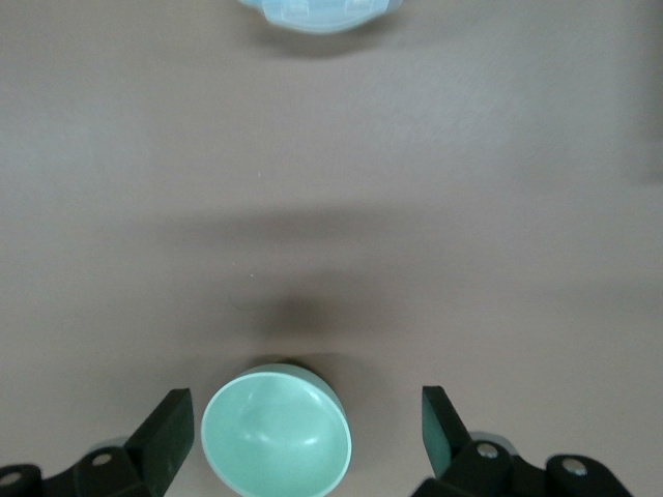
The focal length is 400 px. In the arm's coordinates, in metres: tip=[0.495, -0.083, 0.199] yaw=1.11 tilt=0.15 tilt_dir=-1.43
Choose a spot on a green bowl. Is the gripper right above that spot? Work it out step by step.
Green bowl: at (277, 440)
Spot straight below the gripper: (347, 271)
Error right in the image: about -0.070 m
Error up in the image: about -0.171 m
Image right, in the arm's axes = (cos(yaw), sin(yaw)) = (cos(1.11), sin(1.11)) = (0.445, 0.896)
Image up, in the arm's axes = (-sin(yaw), cos(yaw)) = (-0.896, 0.445)
Move = error right * image right + error up * image up = -0.070 * (0.445, 0.896) + (-0.171) * (-0.896, 0.445) = (0.122, -0.139) m
Target = tip + move = (0.495, -0.083) + (0.122, -0.139) = (0.617, -0.222) m
Length of the move = sqrt(0.122^2 + (-0.139)^2) = 0.185 m
Lined up (within 0.02 m)? 0.185 >= 0.02, so no
